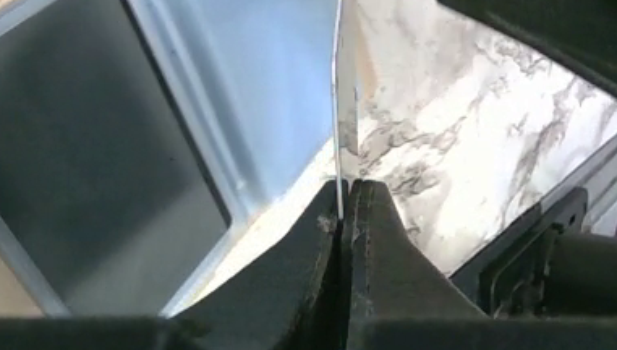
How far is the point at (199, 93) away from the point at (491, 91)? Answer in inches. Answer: 9.0 inches.
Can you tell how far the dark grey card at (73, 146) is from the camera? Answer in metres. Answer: 0.169 metres.
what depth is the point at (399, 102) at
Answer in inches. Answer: 11.9 inches.
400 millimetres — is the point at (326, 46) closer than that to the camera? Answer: Yes.
